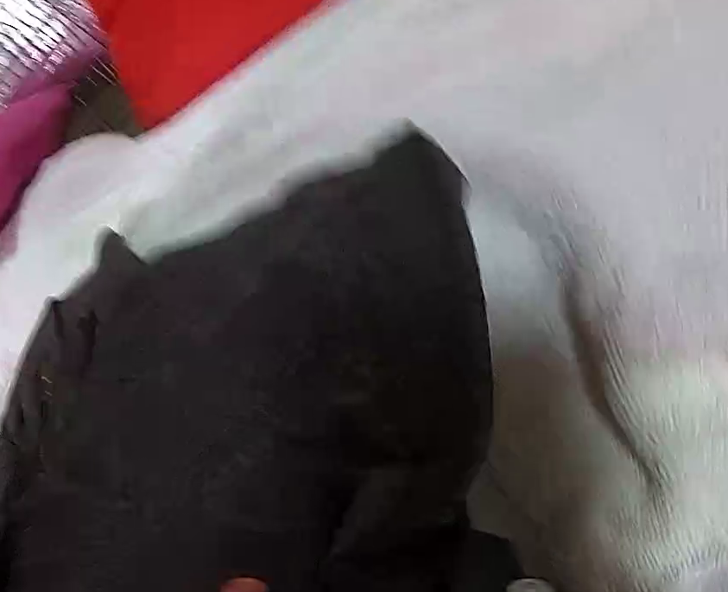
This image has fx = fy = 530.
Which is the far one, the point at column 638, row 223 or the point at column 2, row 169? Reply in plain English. The point at column 2, row 169 lies farther out.
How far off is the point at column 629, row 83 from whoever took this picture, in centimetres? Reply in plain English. Roughly 18.6 cm.
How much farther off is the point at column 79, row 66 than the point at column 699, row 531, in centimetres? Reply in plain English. Just about 62.5 cm.
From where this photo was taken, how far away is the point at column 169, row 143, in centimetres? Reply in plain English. Its depth is about 46.5 cm.
